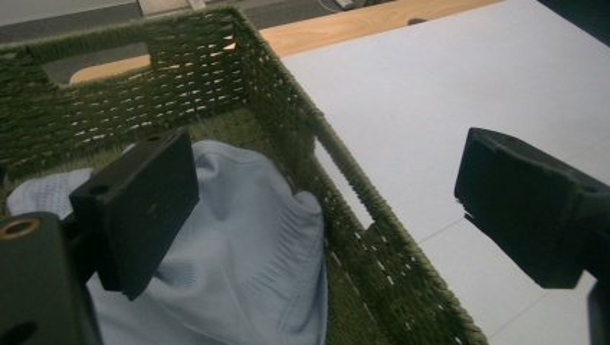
What's the z-distance of the cloth near x=245, y=252 from the camera in millimetres?
254 mm

How much distance separates the camera from point x=530, y=249 in millimetres?
73 mm

Please tell me whether point x=394, y=247 or point x=112, y=222 is farther from the camera.
Point x=394, y=247

what is distance of point x=105, y=28 to the camera
Give it in millimetres.
255 mm

Depth estimate for point x=88, y=36, please. Give it in millimetres.
249 mm

Along the viewing direction, how far away is point x=321, y=95 in millimetres?
394 mm

